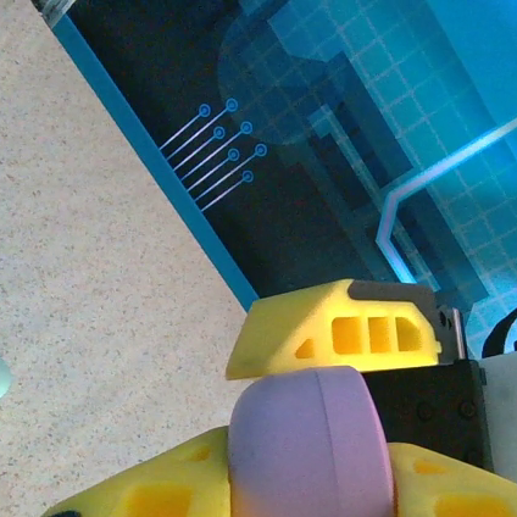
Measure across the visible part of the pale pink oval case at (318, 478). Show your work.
Real size ≈ 2.5 cm
Endpoints: (231, 483), (390, 474)
Size in the image = sqrt((390 - 231)^2 + (483 - 474)^2) = 159 px
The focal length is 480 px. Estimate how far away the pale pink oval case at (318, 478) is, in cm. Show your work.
Depth = focal length * real size / size in the image = 480 * 2.5 / 159 = 7.5 cm
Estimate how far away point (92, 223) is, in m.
0.518
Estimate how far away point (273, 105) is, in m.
0.641
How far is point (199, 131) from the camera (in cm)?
68.5
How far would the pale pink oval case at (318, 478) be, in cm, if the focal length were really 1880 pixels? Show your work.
Depth = focal length * real size / size in the image = 1880 * 2.5 / 159 = 29.6 cm
